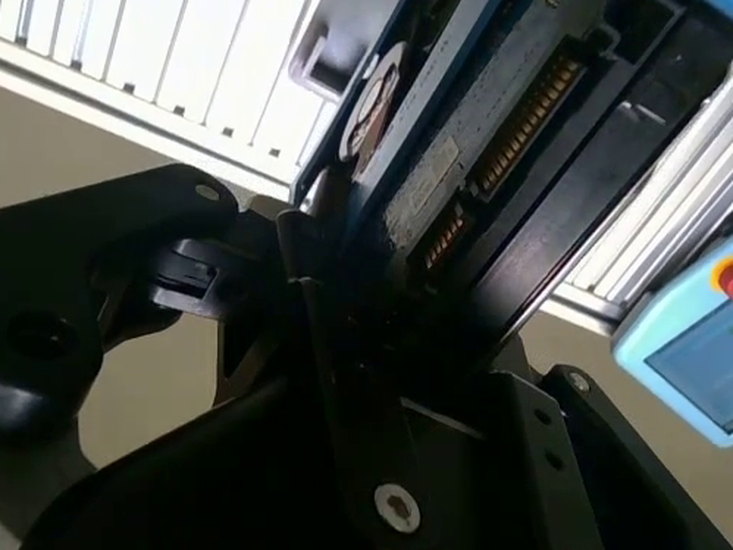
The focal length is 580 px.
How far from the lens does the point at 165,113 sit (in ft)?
1.519

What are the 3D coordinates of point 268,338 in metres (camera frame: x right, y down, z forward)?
(-0.017, 0.011, 0.103)

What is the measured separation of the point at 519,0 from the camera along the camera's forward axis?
0.106m

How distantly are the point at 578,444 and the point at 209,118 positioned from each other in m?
0.422

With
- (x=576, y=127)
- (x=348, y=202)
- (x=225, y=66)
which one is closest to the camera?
(x=576, y=127)

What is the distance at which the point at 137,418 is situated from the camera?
171.8 cm

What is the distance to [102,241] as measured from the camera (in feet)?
0.281

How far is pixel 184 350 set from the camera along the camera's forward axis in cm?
155.1

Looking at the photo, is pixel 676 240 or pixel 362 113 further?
pixel 676 240

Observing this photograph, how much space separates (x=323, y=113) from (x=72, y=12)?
201 millimetres

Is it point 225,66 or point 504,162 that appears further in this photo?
point 225,66

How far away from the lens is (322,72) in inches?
16.85

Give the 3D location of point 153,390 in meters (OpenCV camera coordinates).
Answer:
(-0.601, 0.325, 1.642)

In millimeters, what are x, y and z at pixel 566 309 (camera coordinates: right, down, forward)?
(193, 33, 567)

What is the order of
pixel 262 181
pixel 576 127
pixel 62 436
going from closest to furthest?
pixel 62 436 → pixel 576 127 → pixel 262 181

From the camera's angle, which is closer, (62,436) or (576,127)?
(62,436)

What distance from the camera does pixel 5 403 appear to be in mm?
62

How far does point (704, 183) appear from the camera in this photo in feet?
1.620

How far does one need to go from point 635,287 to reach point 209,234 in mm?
530

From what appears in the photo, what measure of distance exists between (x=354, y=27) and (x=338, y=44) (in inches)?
0.67

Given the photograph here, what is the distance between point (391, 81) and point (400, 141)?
3.5cm

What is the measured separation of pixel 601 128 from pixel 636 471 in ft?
0.194

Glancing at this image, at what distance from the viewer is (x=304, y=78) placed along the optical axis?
1.443 ft
